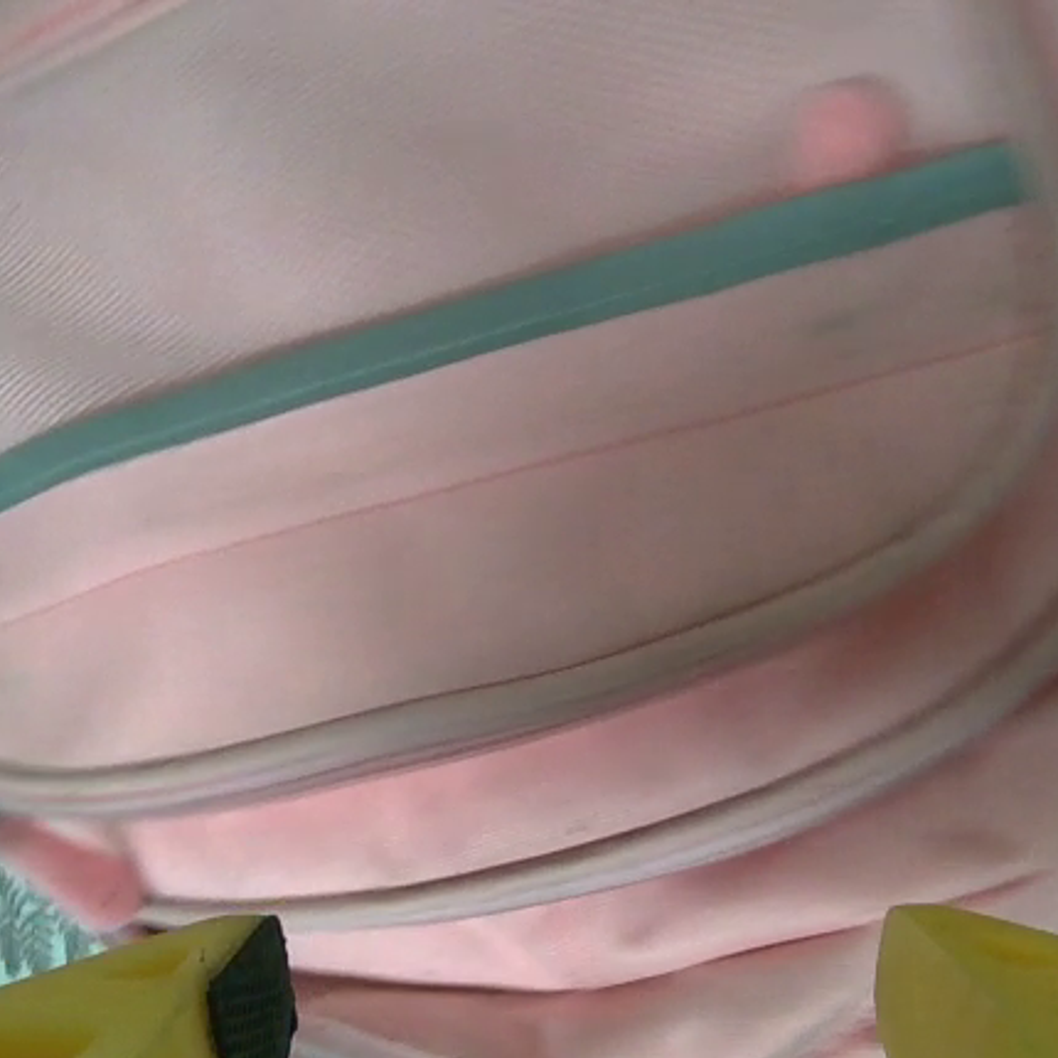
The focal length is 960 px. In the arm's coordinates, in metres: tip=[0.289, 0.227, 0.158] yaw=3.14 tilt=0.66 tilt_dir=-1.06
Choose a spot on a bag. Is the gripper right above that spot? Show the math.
Bag: pixel (513, 567)
Going straight down, the gripper lands at: (716, 858)
Offset right in the picture ≈ -0.023 m
Offset up in the picture ≈ 0.045 m
Picture right, in the arm's axes = (cos(yaw), sin(yaw)) = (cos(3.14), sin(3.14)) = (-1.000, 0.002)
Picture up, in the arm's axes = (-sin(yaw), cos(yaw)) = (-0.002, -1.000)
Move = offset right × picture right + offset up × picture up = -0.023 × (-1.000, 0.002) + 0.045 × (-0.002, -1.000) = (0.023, -0.045) m
Target = tip + move = (0.289, 0.227) + (0.023, -0.045) = (0.312, 0.182) m
Distance to move = √(0.023² + (-0.045)²) = 0.051 m
Lined up (within 0.02 m)? 0.051 ≥ 0.02, so no
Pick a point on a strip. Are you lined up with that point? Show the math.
Strip: pixel (439, 333)
Going straight down, the gripper lands at: (716, 858)
Offset right in the picture ≈ -0.033 m
Offset up in the picture ≈ 0.081 m
Picture right, in the arm's axes = (cos(yaw), sin(yaw)) = (cos(3.14), sin(3.14)) = (-1.000, 0.002)
Picture up, in the arm's axes = (-sin(yaw), cos(yaw)) = (-0.002, -1.000)
Move = offset right × picture right + offset up × picture up = -0.033 × (-1.000, 0.002) + 0.081 × (-0.002, -1.000) = (0.033, -0.081) m
Target = tip + move = (0.289, 0.227) + (0.033, -0.081) = (0.322, 0.146) m
Distance to move = √(0.033² + (-0.081)²) = 0.087 m
Lined up (within 0.02 m)? 0.087 ≥ 0.02, so no
